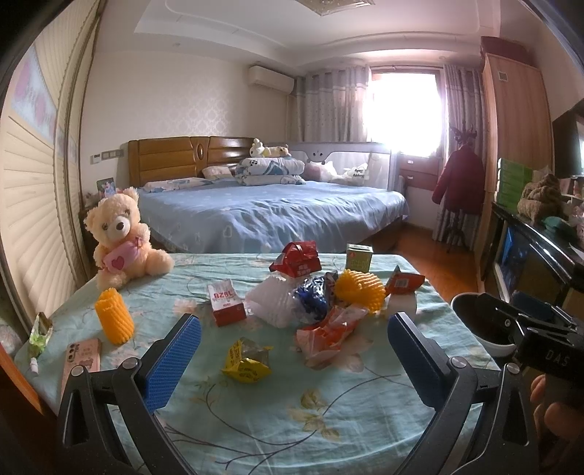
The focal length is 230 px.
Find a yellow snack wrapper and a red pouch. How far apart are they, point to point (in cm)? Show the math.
Yellow snack wrapper: at (246, 363), depth ≈ 21.8 cm
Red pouch: at (299, 259), depth ≈ 38.2 cm
Offset across the image ≈ 12.2 cm
Depth offset = 38.2 - 21.8 = 16.4 cm
Straight-line distance = √(offset across the image² + depth offset²) = √(12.2² + 16.4²) = 20.4 cm
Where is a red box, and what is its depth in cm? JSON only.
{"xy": [228, 307], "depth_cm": 31.1}
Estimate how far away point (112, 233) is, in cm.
31.6
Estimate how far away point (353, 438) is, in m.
0.156
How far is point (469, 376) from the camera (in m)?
0.050
